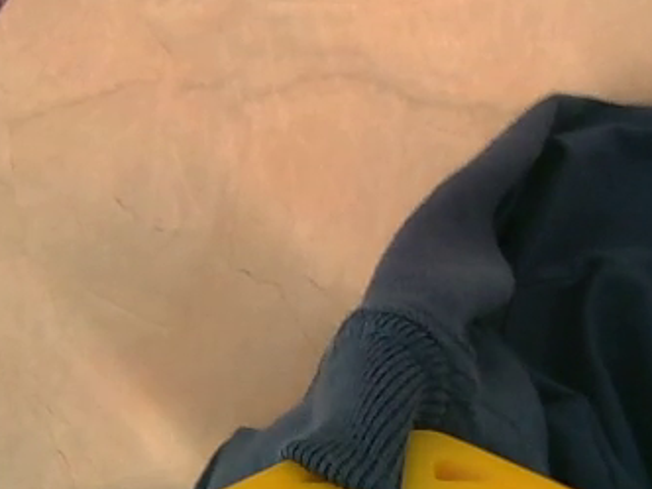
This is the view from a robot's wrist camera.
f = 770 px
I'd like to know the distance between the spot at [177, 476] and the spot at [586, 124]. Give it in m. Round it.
0.26

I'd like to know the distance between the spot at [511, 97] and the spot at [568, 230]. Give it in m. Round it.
0.08

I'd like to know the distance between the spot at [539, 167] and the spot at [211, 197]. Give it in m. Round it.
0.20

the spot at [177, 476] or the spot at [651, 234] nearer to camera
spot at [651, 234]

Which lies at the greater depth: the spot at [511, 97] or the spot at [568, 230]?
spot at [511, 97]

